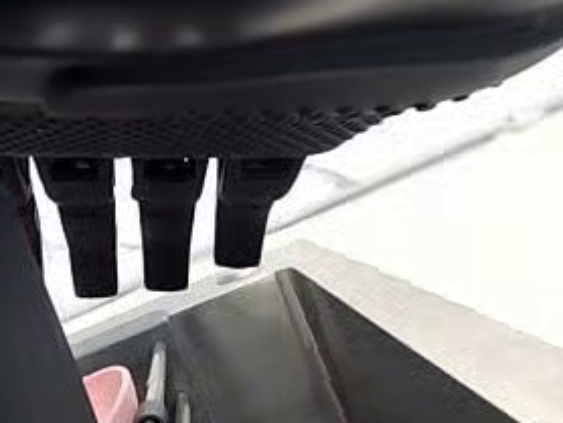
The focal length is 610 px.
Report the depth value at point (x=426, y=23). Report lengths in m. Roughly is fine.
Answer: approximately 0.06 m
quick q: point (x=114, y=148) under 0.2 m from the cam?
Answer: yes
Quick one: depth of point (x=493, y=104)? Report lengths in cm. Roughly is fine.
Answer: approximately 56 cm
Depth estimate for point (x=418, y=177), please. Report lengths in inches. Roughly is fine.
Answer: approximately 20 in
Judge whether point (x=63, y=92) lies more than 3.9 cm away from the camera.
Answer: yes
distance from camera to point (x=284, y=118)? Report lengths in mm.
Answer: approximately 85 mm
